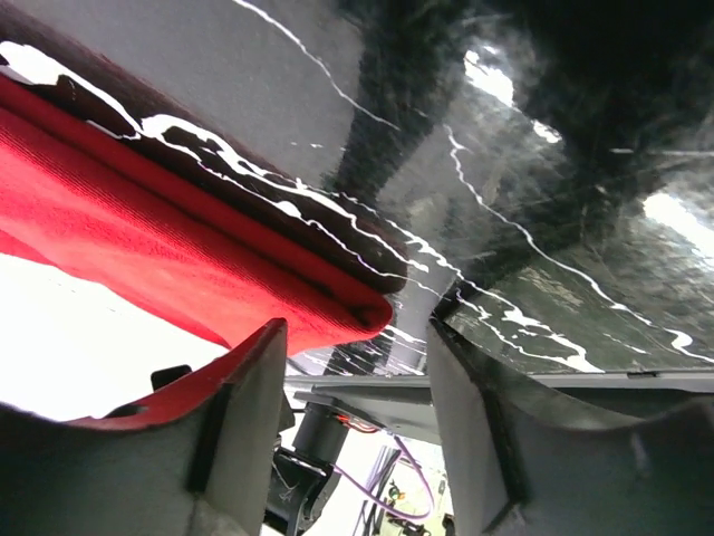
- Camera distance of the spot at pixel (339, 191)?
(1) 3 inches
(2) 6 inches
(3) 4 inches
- (3)
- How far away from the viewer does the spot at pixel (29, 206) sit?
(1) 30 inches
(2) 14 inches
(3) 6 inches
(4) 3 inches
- (3)
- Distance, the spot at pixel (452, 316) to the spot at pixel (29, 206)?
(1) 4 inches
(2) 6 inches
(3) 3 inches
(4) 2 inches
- (2)
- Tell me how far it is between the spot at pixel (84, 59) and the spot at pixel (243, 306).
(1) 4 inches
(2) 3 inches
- (1)
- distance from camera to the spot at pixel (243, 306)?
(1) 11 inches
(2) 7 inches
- (2)
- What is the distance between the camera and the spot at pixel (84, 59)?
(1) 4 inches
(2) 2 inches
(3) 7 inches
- (1)
